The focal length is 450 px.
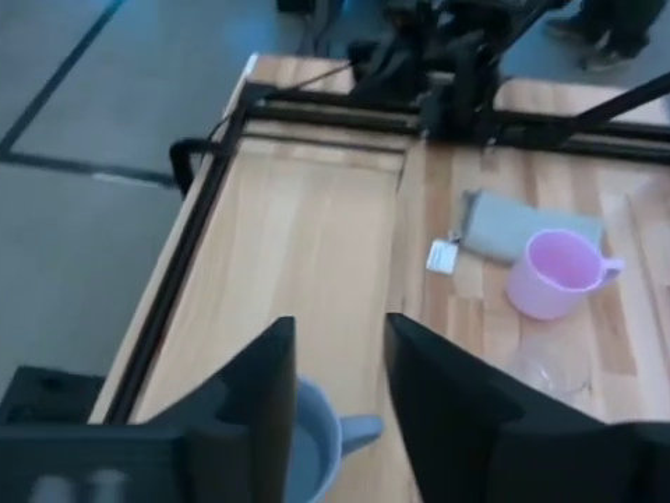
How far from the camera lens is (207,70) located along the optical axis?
243.2 cm

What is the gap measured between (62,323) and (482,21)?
5.238ft

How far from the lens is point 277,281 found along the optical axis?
0.475m

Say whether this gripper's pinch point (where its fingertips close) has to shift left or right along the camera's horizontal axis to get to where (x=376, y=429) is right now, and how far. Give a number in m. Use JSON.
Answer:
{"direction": "right", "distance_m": 0.027}

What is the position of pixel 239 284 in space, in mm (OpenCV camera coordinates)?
(-102, 35, 472)

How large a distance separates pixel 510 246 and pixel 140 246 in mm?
1478

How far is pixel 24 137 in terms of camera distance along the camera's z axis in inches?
81.99

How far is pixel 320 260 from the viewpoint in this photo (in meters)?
0.491

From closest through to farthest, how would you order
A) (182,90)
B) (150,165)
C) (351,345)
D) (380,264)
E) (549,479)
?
1. (549,479)
2. (351,345)
3. (380,264)
4. (150,165)
5. (182,90)

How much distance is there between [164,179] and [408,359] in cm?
204.4

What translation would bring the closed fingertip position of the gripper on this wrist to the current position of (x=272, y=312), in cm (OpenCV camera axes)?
(-6.4, 4.1, 34.5)

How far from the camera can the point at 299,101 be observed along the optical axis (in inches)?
33.89

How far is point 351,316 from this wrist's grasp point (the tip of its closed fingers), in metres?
0.347

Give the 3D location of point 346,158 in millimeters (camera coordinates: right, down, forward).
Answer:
(18, -160, 789)

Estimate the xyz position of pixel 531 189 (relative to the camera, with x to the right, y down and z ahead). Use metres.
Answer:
(0.314, -0.100, 0.758)

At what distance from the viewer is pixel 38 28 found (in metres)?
2.667

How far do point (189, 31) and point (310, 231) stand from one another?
266.6 centimetres

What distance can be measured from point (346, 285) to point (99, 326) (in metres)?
1.379

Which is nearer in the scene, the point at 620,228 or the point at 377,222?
the point at 377,222

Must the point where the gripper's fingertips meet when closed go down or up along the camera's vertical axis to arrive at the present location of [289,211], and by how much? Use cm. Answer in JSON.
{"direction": "up", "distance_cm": 6.7}

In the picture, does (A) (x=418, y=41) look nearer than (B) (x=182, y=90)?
Yes

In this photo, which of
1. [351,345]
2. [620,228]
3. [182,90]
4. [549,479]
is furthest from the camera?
[182,90]

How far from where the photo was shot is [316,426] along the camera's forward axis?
0.298 m

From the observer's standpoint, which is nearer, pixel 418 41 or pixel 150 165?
pixel 418 41

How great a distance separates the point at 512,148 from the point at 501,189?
0.104 m

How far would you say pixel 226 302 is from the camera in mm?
460

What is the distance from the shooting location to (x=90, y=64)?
96.43 inches
